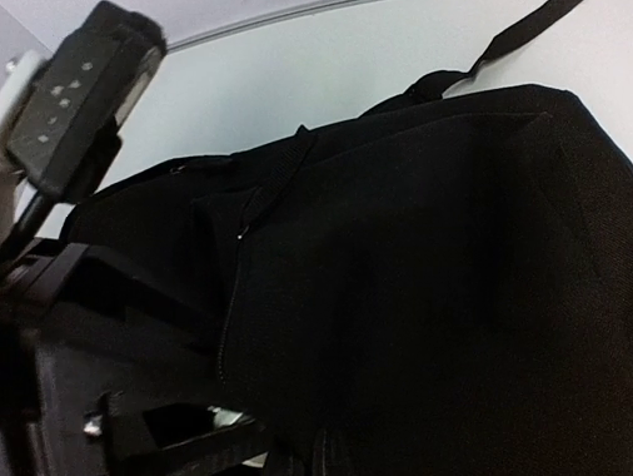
Less than 7.9 centimeters between the lens and the bag at (458, 303)? -> no
The spot at pixel (599, 237) farther than the spot at pixel (592, 429) by in centimeters? No need to be exact. -> From the viewpoint, the spot at pixel (599, 237) is farther than the spot at pixel (592, 429) by approximately 3 centimeters.
Please determine how far apart the bag at (458, 303) and the spot at pixel (328, 99) are. Use centimeters. No need to be exact. -> The spot at pixel (328, 99) lies at a distance from the bag at (458, 303) of about 27 centimeters.
Along the viewing direction, how far away is the spot at pixel (358, 93) in centimeters? No need to be exact. -> The camera's distance to the spot at pixel (358, 93) comes out to 37 centimeters.
Camera-wise, the spot at pixel (110, 449) or the spot at pixel (328, 99), which is closer? -> For the spot at pixel (110, 449) versus the spot at pixel (328, 99), closer to the camera is the spot at pixel (110, 449).
